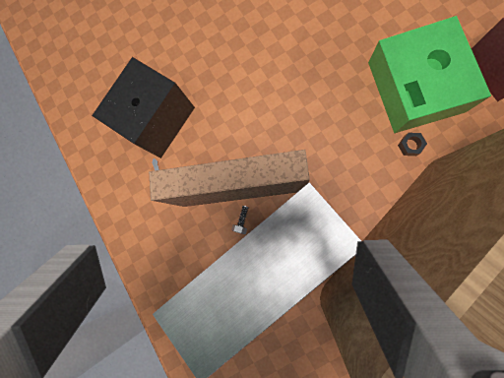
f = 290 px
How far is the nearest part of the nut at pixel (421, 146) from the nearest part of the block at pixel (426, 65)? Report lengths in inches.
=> 0.2
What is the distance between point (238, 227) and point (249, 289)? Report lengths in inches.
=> 3.9
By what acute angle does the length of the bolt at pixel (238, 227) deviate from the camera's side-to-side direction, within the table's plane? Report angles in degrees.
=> 74
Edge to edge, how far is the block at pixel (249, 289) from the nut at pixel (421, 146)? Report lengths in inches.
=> 3.9
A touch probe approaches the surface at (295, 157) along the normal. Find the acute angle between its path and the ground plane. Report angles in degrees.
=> 90
